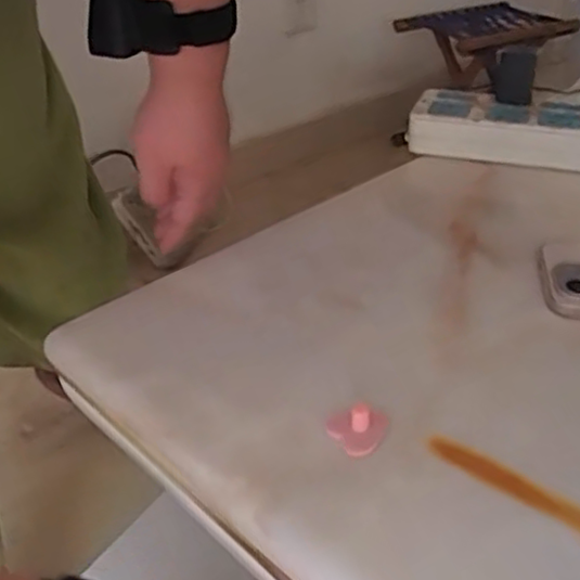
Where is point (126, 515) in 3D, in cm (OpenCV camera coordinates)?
(-21.5, 29.9, 99.8)

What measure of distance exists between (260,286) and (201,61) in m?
0.160

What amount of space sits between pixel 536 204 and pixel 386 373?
249 millimetres

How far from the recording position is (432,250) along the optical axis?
1.604 feet

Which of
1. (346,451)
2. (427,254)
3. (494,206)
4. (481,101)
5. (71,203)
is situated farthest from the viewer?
(71,203)

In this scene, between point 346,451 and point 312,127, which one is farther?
point 312,127

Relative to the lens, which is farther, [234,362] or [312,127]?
[312,127]

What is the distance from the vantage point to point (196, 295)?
17.85 inches

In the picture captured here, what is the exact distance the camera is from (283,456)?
340 millimetres

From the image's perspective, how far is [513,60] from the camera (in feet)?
1.995

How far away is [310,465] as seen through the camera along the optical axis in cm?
33.3

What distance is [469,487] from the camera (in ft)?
1.032

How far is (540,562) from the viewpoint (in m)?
0.280

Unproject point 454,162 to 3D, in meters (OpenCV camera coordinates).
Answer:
(0.142, -0.110, 0.612)

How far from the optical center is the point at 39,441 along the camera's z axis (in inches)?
40.97

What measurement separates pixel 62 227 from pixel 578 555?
576mm

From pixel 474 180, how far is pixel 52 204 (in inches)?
15.02

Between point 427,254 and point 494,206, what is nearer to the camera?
point 427,254

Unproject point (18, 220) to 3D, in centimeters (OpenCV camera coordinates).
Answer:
(-24.8, -6.5, 69.4)

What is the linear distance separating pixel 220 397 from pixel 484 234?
23.3 centimetres

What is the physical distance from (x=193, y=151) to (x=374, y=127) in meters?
1.476

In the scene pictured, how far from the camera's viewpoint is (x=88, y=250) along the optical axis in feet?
2.533

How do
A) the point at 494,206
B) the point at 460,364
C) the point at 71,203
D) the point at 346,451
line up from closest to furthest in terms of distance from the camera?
the point at 346,451, the point at 460,364, the point at 494,206, the point at 71,203
